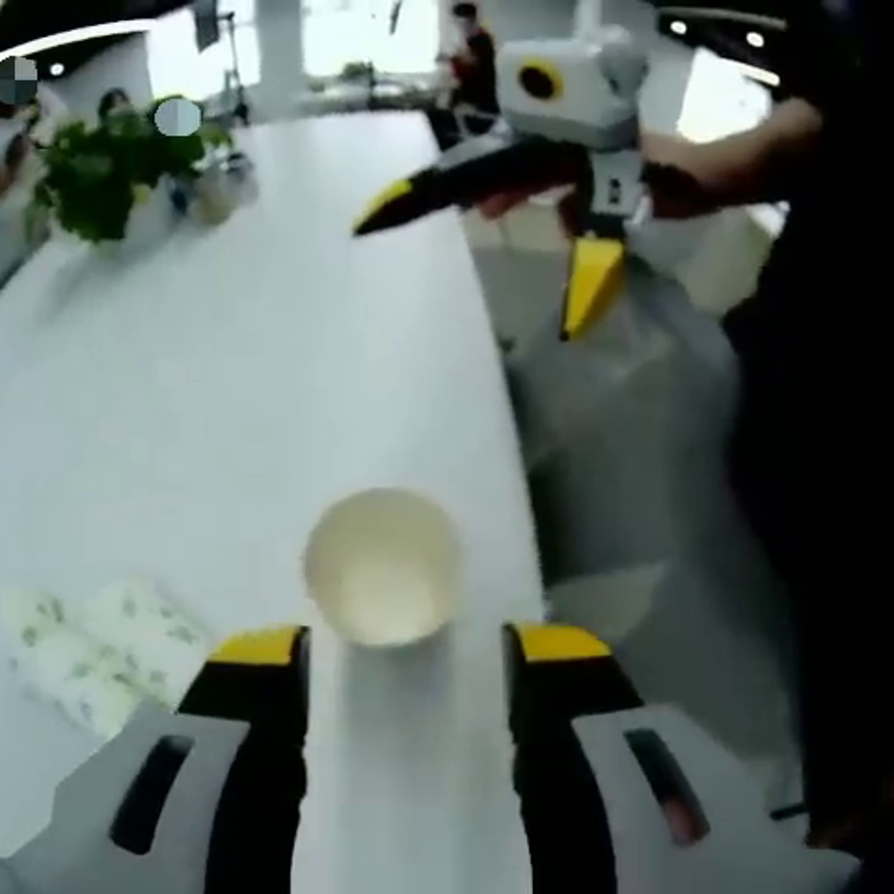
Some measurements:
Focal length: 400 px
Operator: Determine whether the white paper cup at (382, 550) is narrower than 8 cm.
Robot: yep
